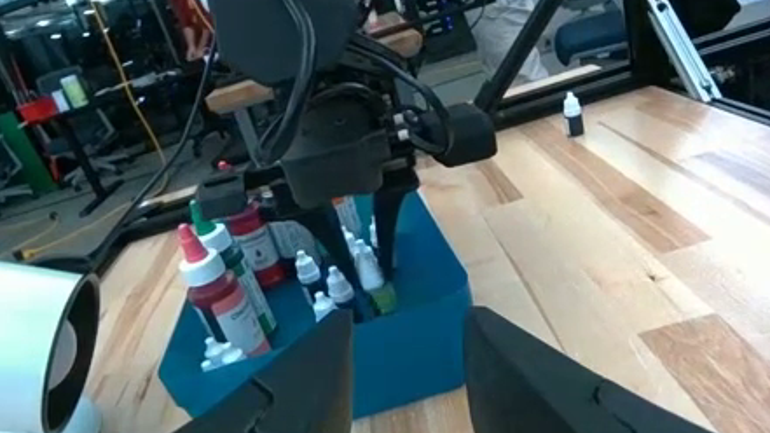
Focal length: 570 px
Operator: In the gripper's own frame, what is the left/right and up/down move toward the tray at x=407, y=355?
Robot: 1.6 cm to the right, 11.7 cm down
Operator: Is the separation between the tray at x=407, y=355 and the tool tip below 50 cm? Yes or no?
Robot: yes
